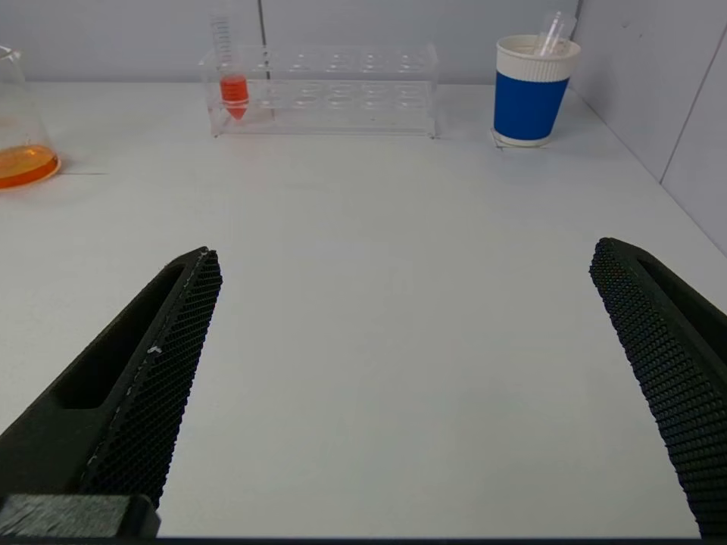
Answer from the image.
1. Along the viewing direction, how far away is point x=324, y=201 in centimeters?
around 41.8cm
2. In this picture, how far from the camera is point x=426, y=203 in centimeters?
around 41.6cm
3. 32cm — is point x=209, y=210 closer than that to the camera?
no
4. Which of point x=254, y=109 and point x=636, y=434 is at the front, depth-wise?
point x=636, y=434
